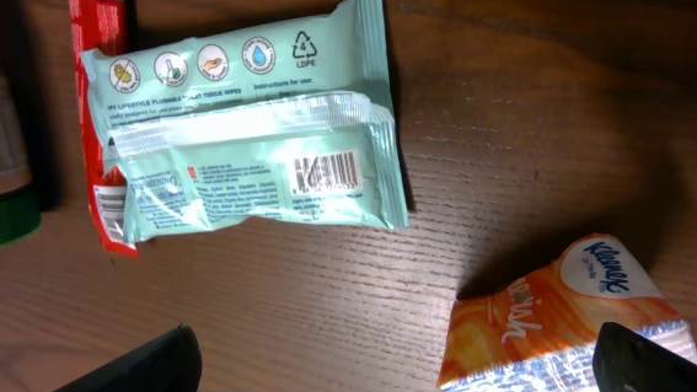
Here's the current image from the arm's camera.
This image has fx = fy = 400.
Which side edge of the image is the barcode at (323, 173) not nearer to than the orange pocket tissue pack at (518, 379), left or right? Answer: Right.
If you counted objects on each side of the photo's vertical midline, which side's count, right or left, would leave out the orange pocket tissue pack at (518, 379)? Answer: Left.
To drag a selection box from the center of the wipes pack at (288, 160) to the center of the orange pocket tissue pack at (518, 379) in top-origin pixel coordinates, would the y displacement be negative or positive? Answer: Positive.
